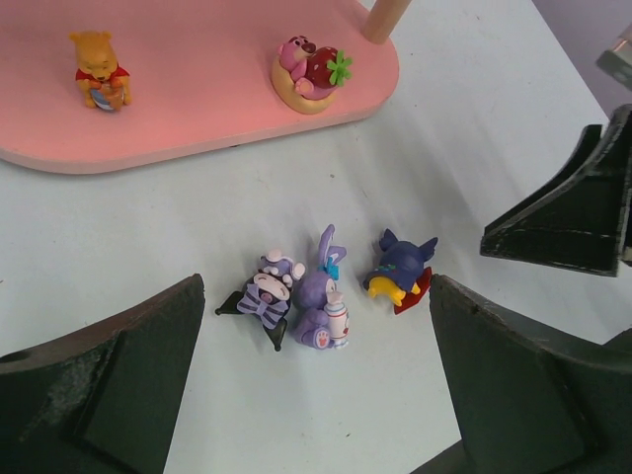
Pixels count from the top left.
- By how much, and which way, is the light wooden post off to the side of the gripper in inches? No need to be exact. Format: JSON Count right as positive.
- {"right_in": 3}
- If the end effector travels 8 inches straight along where it's pointed, does it stop short of the light wooden post? Format: JSON
- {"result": true}
- What is the lateral distance, with direction, from the gripper tips to the yellow bear in inches? No need to be exact. Format: JSON Use signs: + is right.
- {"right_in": -5}
- Approach-axis distance from fingertips to the yellow bear, please. Report lengths in inches. No need to be exact. Format: JSON
- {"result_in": 6}
